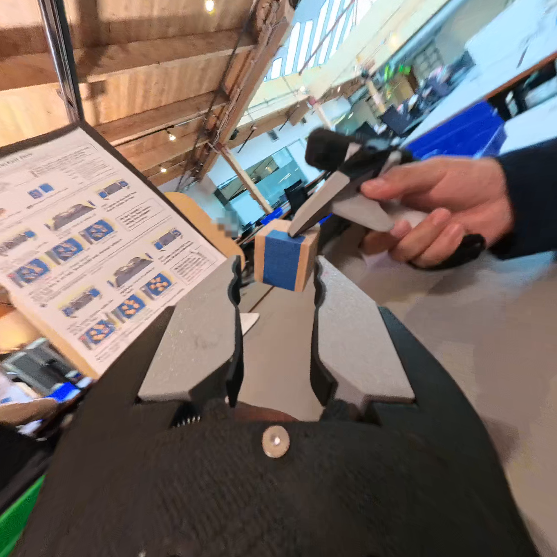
closer: pixel (4,79) or pixel (144,59) ... Pixel (4,79)
depth reading for pixel (499,110) ... 1.8m
pixel (229,84) depth value ... 4.8m
pixel (466,117) camera distance ... 0.4m
nearer to lens (pixel (218,255) / pixel (501,364)) ... Pixel (501,364)
est. distance pixel (4,79) to pixel (218,255) ... 3.4m
